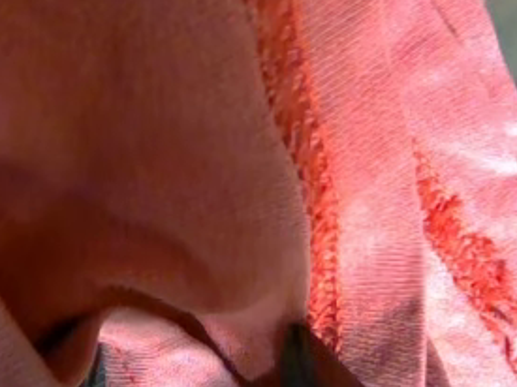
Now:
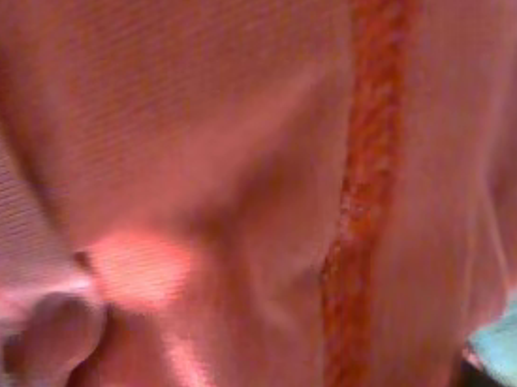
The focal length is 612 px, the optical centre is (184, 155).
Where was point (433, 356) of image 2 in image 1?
on the gripper
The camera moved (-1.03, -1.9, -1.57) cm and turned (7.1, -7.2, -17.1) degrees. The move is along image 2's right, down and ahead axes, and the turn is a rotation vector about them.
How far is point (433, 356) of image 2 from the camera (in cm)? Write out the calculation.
In image 1: it moves with the camera, so can't triangulate
Estimated depth ≈ 8.2 cm
